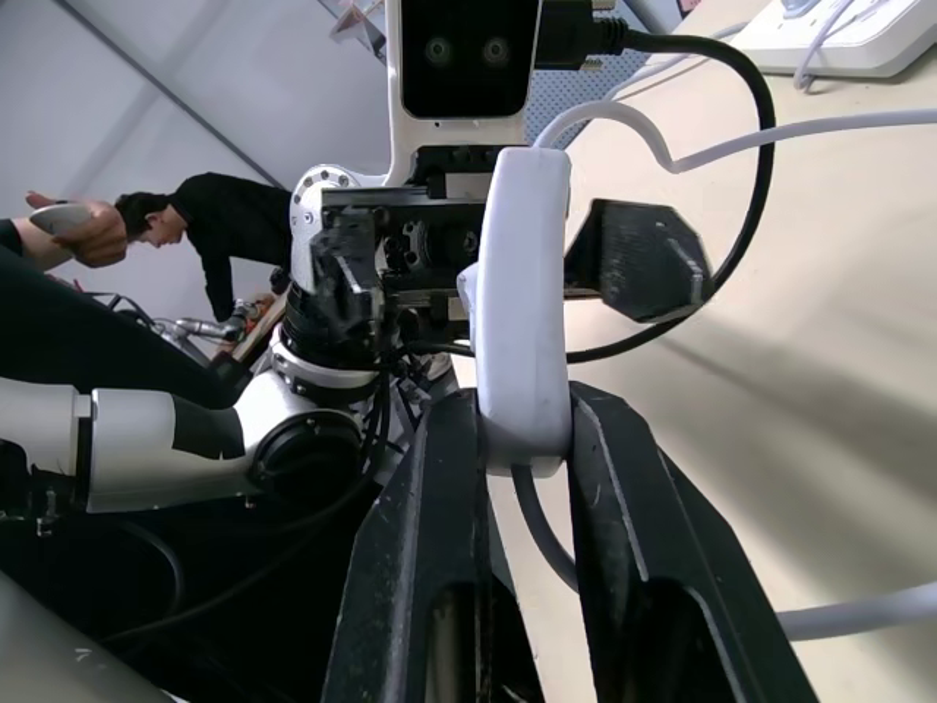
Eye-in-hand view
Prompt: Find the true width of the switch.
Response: 1.4 cm

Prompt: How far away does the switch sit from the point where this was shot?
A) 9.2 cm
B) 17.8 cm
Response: A

